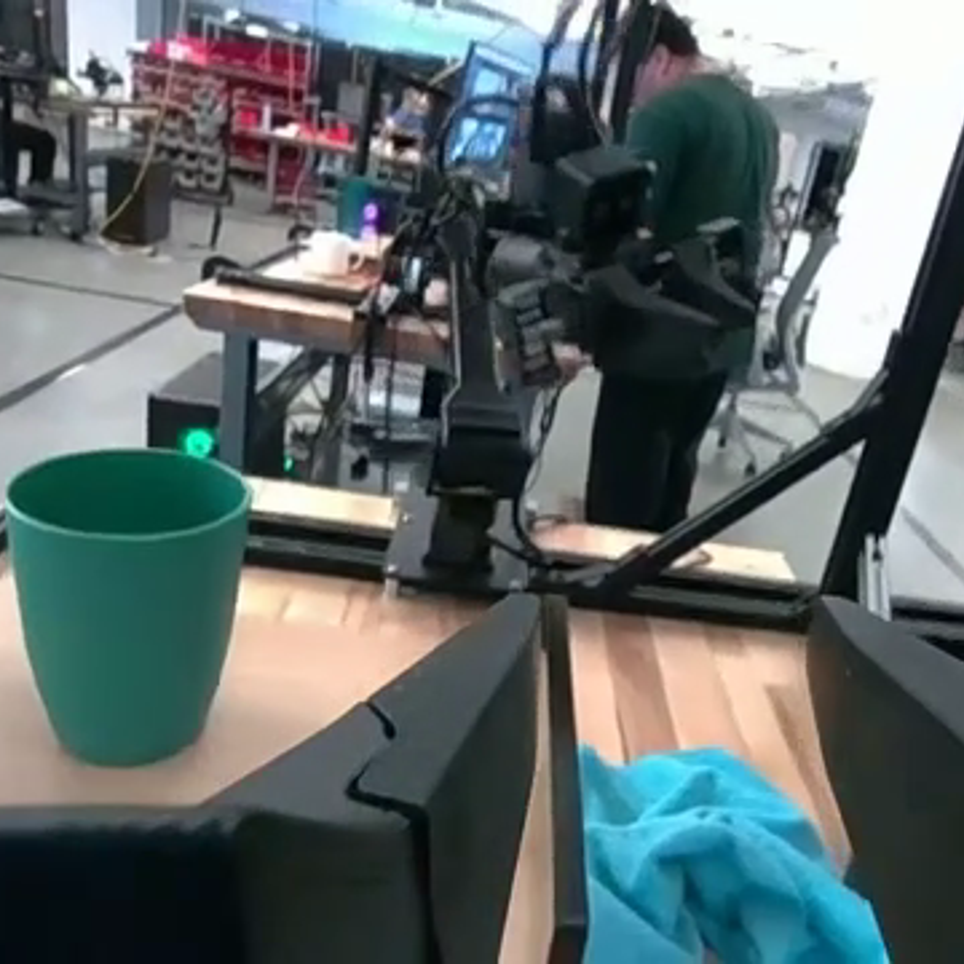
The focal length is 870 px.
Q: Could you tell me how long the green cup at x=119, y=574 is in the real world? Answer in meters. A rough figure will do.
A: 0.12 meters.
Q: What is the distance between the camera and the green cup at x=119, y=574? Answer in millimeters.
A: 277 millimeters.
